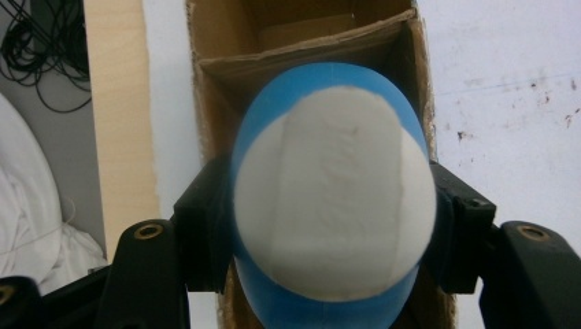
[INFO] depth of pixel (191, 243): 74 millimetres
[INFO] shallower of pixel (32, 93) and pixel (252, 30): pixel (252, 30)
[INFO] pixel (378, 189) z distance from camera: 66 millimetres
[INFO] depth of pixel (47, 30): 1035 millimetres
